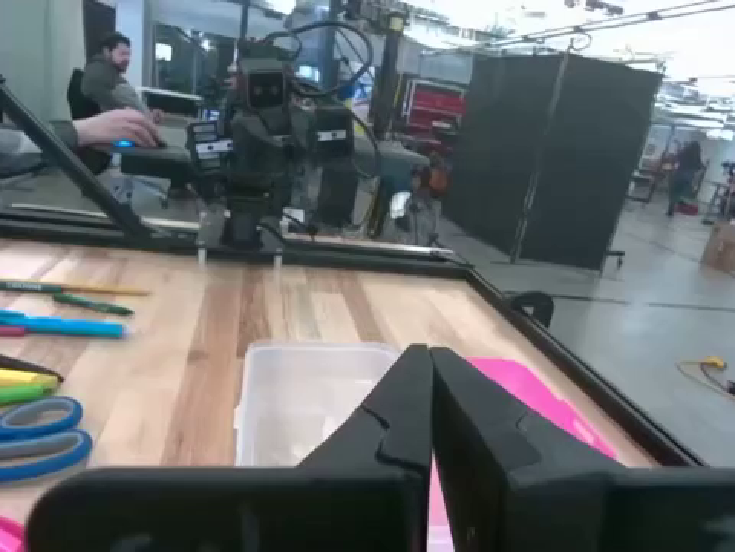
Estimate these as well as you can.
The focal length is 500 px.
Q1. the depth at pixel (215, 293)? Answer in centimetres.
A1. 59.8 centimeters

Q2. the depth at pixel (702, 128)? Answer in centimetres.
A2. 422.5 centimeters

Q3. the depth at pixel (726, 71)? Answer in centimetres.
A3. 397.0 centimeters

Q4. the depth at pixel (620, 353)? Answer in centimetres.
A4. 281.3 centimeters

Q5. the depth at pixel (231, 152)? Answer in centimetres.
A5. 55.3 centimeters

